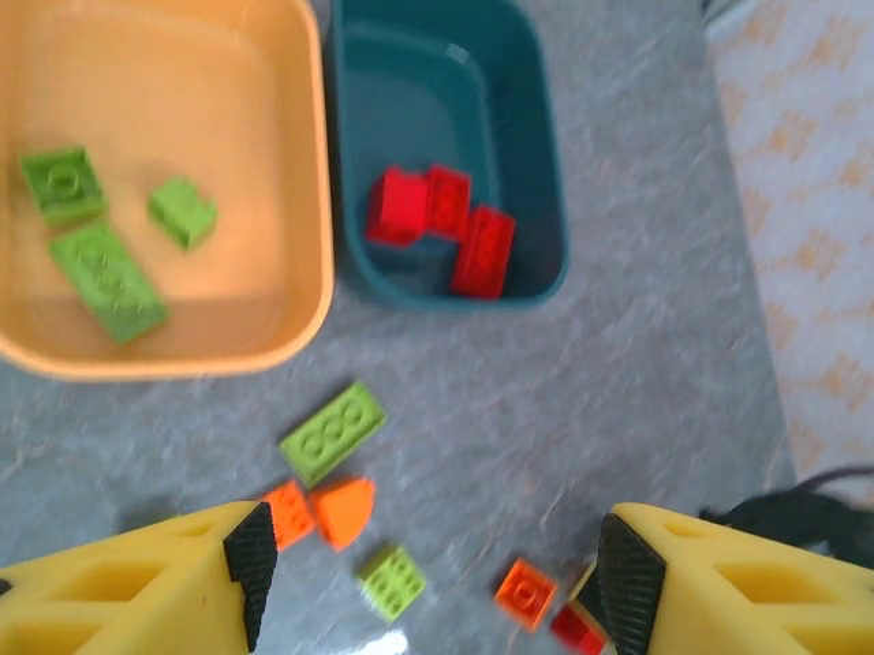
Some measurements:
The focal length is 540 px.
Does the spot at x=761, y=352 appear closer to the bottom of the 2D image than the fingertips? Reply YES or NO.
NO.
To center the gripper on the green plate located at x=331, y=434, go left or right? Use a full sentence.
Relative to the gripper, the green plate located at x=331, y=434 is on the left.
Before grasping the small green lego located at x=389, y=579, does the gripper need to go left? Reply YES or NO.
YES
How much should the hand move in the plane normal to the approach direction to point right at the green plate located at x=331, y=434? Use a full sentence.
To line the gripper up with the green plate located at x=331, y=434 in its own frame, it should move 6.7 centimetres to the left and 13.5 centimetres down.
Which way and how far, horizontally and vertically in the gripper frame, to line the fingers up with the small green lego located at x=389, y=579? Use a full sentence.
The in-plane displacement from the gripper axis to the small green lego located at x=389, y=579 amounts to 2.8 centimetres to the left and 20.9 centimetres down.
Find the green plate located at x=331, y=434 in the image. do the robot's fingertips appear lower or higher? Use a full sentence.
In the image, the robot's fingertips appear lower than the green plate located at x=331, y=434.
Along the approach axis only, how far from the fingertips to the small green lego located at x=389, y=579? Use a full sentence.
For the fingertips to be even with the small green lego located at x=389, y=579, the arm must advance 15.9 centimetres.
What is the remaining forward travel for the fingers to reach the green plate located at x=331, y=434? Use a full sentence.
The gripper's remaining advance to be level with the green plate located at x=331, y=434 is 20.5 centimetres.
